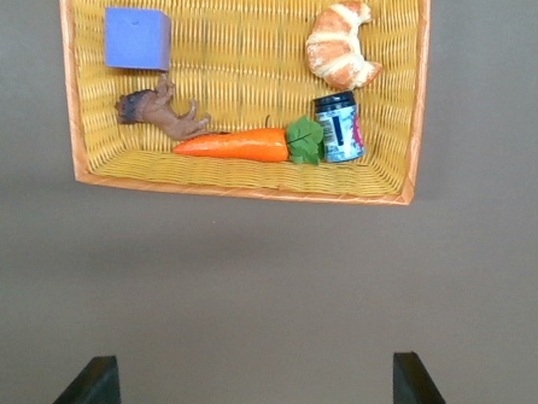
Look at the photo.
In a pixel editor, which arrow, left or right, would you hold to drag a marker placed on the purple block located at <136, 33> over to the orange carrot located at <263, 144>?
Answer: right
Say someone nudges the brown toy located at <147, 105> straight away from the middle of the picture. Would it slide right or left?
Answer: left
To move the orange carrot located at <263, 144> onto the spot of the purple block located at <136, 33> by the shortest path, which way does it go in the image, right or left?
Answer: left
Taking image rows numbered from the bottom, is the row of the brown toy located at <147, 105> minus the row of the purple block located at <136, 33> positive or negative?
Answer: negative
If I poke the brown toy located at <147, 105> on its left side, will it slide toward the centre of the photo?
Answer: yes
